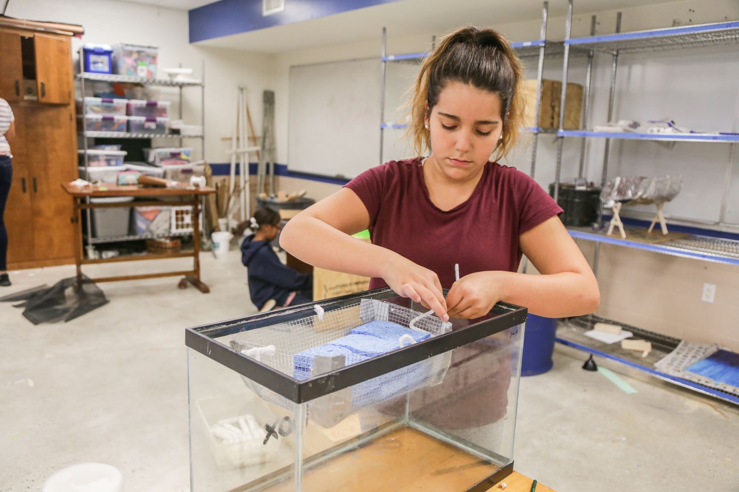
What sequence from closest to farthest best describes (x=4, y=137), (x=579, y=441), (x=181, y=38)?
1. (x=579, y=441)
2. (x=4, y=137)
3. (x=181, y=38)

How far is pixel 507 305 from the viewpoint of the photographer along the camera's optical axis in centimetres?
104

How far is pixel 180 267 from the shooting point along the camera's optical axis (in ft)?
19.0

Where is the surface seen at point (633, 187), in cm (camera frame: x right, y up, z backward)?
(156, 35, -339)

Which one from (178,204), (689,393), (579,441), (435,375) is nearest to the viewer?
(435,375)

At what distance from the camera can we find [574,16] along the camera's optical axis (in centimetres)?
407

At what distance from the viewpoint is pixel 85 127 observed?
5590 mm

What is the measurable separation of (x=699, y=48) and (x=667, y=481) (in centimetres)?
252

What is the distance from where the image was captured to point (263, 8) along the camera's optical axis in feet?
17.9

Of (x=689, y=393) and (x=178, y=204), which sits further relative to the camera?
(x=178, y=204)

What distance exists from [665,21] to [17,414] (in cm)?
430

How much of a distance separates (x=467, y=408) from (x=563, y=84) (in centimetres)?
293

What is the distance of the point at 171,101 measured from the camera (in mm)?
6633

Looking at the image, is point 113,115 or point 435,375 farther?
point 113,115

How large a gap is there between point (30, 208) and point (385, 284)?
529 centimetres

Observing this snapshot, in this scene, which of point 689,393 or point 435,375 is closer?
point 435,375

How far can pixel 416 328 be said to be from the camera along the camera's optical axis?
3.23 ft

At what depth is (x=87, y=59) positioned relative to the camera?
18.2ft

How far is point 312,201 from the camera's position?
6.45 meters

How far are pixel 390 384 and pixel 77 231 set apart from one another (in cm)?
439

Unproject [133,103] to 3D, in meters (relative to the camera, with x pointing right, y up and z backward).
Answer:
(-2.40, 1.45, -5.86)

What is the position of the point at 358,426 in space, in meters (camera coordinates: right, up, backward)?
(-0.02, -0.31, -0.97)

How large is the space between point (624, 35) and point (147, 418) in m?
3.17
